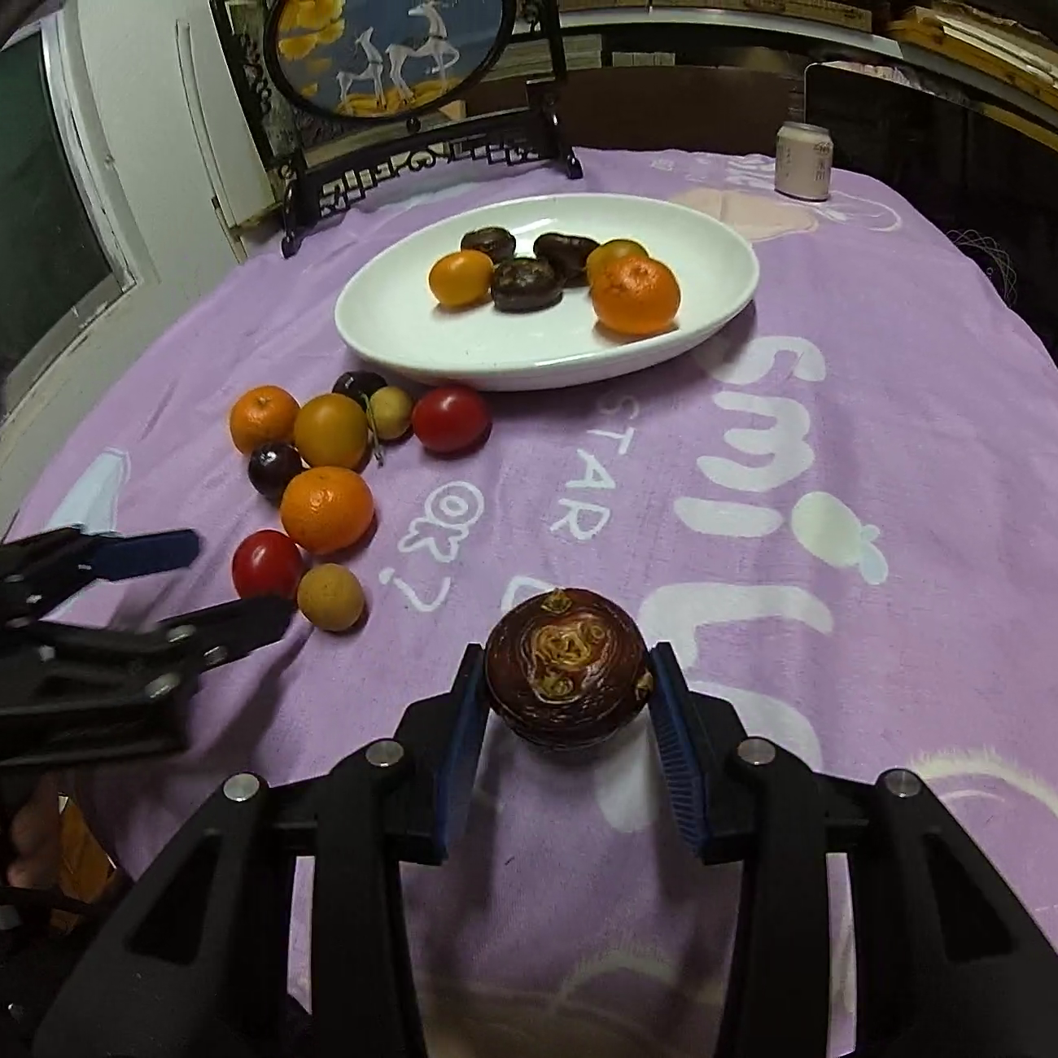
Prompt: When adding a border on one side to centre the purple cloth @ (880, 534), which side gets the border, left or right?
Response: right

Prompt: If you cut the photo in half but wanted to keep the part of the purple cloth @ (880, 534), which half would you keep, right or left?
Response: right

